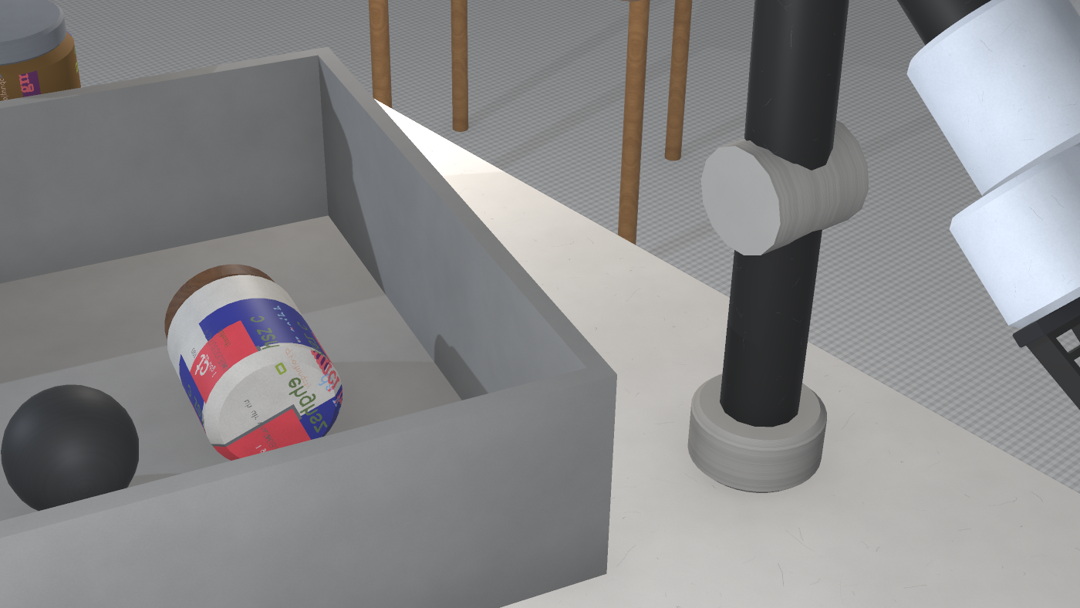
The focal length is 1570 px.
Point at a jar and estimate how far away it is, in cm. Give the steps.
Pixel: (250, 363)
Endpoints: (186, 391), (311, 330)
Span in pixels = sqrt((311 - 186)**2 + (391 - 330)**2) = 139 px
True span ~ 7.2 cm
Distance from the camera = focal length * true span / span in pixels = 1570 * 7.2 / 139 = 81.3 cm
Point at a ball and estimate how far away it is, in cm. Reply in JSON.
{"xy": [69, 447], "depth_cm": 75.6}
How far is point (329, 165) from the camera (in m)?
1.030
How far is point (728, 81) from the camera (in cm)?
294.7
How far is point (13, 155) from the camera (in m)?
0.944
